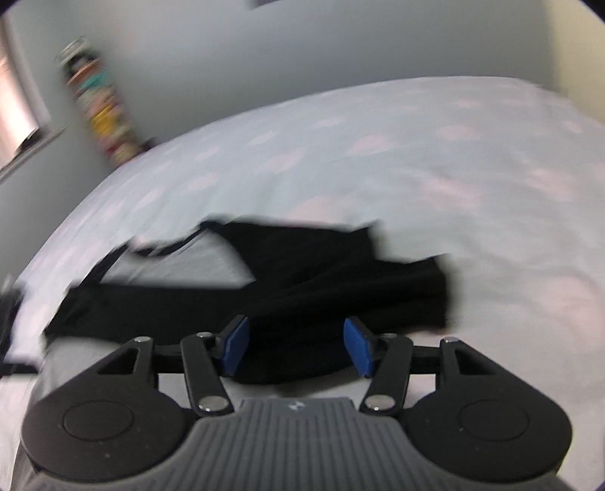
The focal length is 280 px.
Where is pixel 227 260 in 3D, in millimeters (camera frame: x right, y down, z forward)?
(-71, 5, 286)

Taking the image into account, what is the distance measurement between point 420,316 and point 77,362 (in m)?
0.37

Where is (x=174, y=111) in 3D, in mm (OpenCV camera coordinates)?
(-827, -973, 1606)

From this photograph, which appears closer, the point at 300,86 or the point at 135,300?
the point at 135,300

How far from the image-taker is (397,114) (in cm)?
48.1

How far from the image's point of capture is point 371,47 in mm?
1182

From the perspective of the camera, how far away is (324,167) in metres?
0.39

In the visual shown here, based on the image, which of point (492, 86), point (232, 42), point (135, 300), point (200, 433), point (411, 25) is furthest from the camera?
point (232, 42)

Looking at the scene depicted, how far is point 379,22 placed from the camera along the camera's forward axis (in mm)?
1069

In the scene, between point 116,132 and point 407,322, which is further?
point 116,132

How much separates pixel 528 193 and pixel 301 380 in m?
0.30

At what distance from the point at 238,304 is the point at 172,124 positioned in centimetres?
192.3

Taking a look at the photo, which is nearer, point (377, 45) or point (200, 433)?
point (200, 433)

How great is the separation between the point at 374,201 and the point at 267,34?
1.50 metres

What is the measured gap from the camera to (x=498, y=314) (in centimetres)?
16.4

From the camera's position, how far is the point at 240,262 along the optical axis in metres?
0.28

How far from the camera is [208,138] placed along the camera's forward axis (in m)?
0.76

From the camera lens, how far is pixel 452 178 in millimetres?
286

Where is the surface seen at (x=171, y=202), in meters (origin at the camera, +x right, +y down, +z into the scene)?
(-0.226, -0.096, 0.473)

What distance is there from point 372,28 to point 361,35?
0.07m

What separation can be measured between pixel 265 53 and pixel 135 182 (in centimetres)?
115.2

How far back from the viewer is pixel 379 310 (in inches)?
6.40

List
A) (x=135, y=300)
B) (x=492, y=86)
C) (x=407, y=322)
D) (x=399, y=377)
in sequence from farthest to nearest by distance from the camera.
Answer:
(x=492, y=86)
(x=135, y=300)
(x=407, y=322)
(x=399, y=377)
